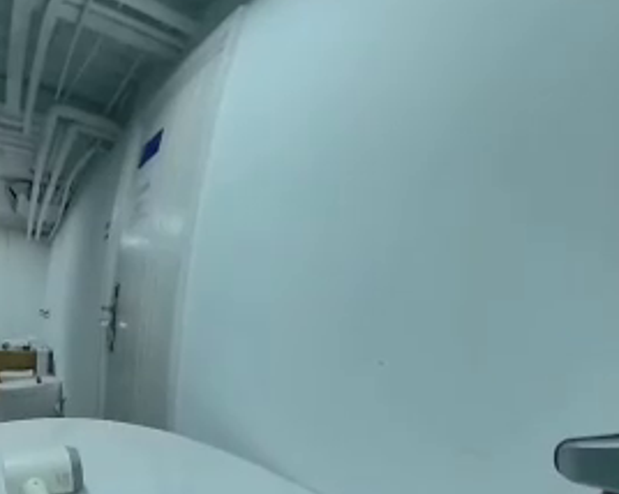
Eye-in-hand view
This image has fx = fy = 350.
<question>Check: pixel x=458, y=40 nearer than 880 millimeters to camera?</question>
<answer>Yes.</answer>
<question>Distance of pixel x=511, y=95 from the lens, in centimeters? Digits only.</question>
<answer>43.2</answer>
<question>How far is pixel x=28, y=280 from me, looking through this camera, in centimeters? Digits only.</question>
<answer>395.7</answer>
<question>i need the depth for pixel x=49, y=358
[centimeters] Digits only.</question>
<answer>341.6</answer>
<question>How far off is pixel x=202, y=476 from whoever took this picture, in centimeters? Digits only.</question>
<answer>51.3</answer>
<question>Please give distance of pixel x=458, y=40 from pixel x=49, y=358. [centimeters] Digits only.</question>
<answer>455.7</answer>
